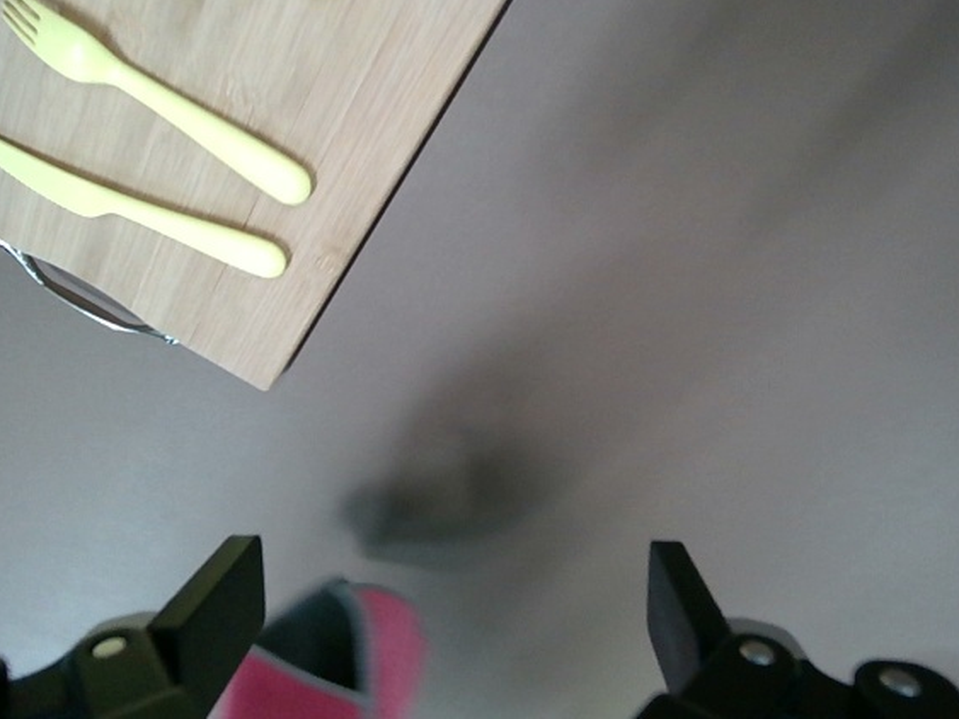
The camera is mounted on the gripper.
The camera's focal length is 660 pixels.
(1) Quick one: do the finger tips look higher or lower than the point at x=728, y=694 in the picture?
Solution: The finger tips are higher in the picture.
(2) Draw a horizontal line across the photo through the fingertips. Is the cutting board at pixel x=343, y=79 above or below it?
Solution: In the photo, the cutting board at pixel x=343, y=79 is above the fingertips.
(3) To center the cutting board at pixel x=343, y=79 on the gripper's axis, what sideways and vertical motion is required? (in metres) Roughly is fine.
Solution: The gripper should go 0.06 m left and 0.15 m up.
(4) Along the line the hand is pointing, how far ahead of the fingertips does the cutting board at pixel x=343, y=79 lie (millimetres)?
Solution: About 155 mm, forward only.
